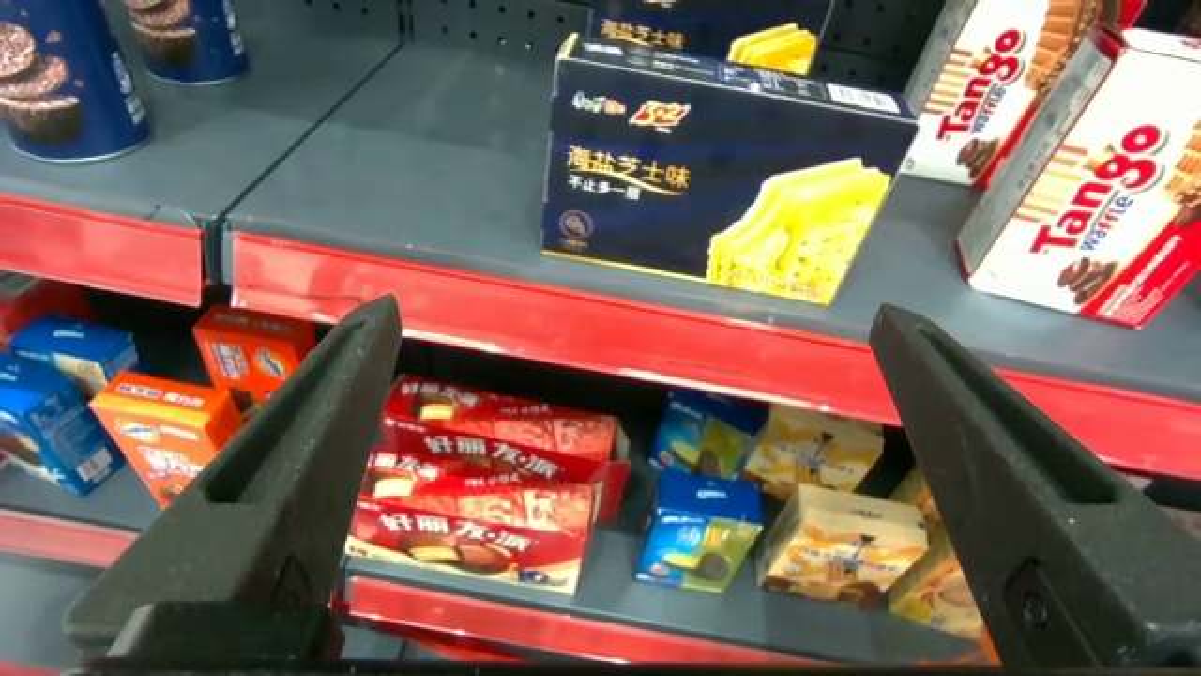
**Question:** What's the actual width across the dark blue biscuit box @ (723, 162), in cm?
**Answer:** 9 cm.

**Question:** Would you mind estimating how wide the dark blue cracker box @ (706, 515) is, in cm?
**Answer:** 8 cm.

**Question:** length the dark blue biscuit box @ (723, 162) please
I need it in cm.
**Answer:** 14 cm.

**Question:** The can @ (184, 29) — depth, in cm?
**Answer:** 35 cm.

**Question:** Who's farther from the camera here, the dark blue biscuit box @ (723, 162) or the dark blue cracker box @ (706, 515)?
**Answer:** The dark blue cracker box.

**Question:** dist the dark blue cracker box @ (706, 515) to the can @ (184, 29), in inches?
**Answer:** 18 in.

